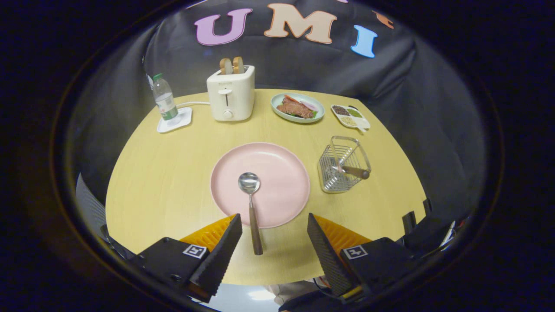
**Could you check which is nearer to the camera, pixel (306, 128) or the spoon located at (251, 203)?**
The spoon located at (251, 203).

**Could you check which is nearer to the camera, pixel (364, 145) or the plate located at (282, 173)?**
The plate located at (282, 173).

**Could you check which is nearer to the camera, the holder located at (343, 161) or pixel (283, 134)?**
The holder located at (343, 161).

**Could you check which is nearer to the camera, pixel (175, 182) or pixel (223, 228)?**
Pixel (223, 228).

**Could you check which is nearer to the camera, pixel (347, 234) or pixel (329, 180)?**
Pixel (347, 234).

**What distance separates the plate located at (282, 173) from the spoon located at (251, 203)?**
About 0.107 m.

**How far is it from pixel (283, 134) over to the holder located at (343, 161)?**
About 0.194 m.

